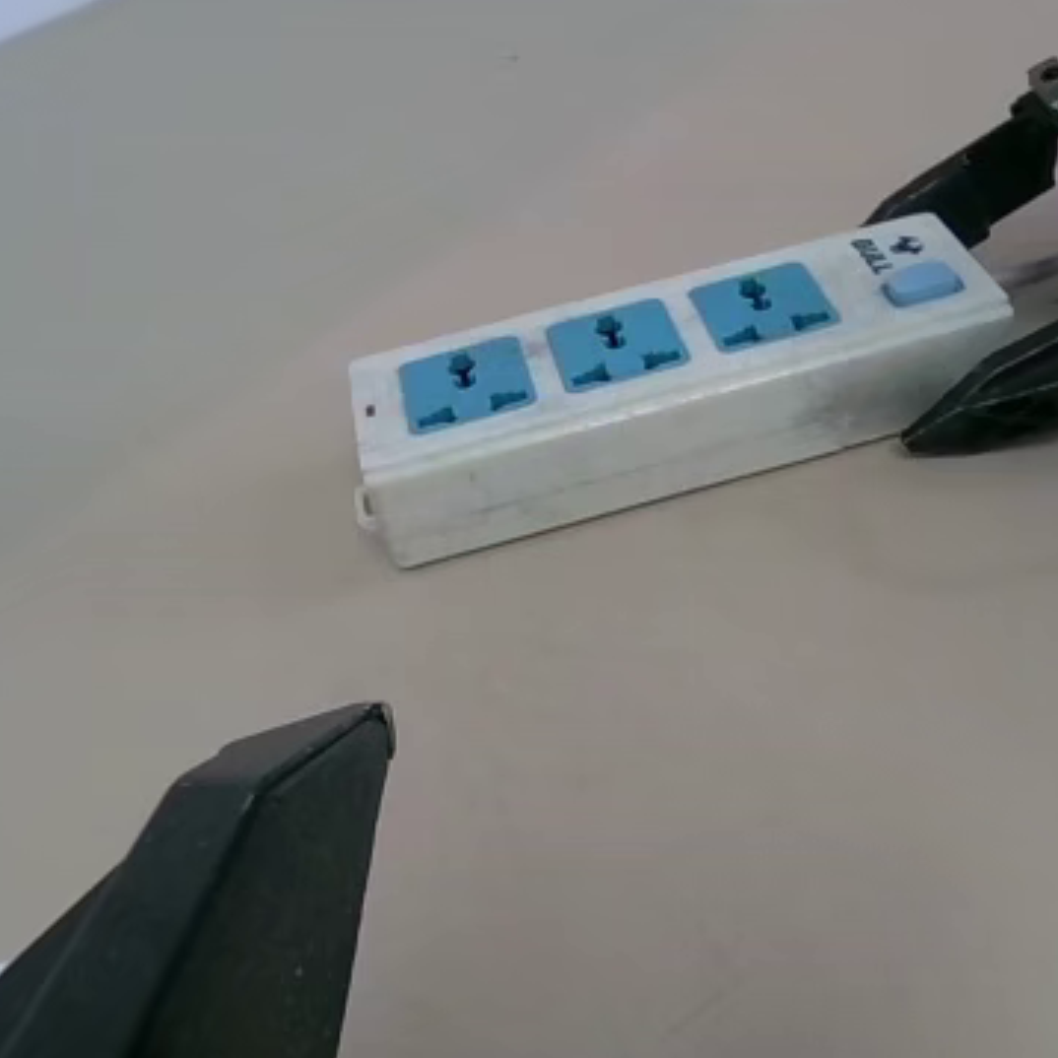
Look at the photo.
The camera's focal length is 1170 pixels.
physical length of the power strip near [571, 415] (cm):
17.2
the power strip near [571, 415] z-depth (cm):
29.4
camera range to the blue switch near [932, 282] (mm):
307
